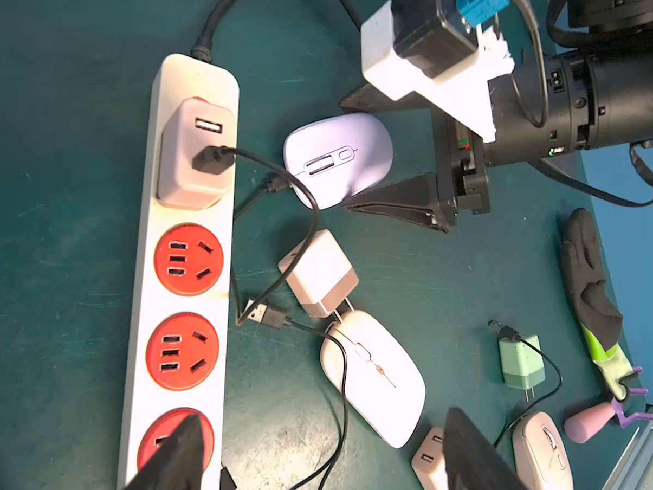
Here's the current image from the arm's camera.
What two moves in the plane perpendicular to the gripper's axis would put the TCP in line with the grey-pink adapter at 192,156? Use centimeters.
5.8 cm to the left, 3.5 cm up
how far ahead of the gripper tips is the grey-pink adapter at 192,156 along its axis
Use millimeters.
91 mm
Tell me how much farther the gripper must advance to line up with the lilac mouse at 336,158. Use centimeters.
18.8 cm
